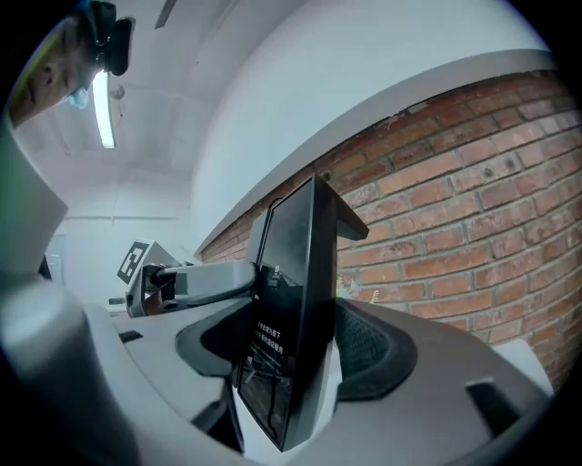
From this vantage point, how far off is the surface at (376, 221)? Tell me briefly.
14 inches from the camera.
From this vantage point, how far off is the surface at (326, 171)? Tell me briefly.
18 inches from the camera.
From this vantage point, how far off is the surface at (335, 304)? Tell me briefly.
3 inches from the camera.
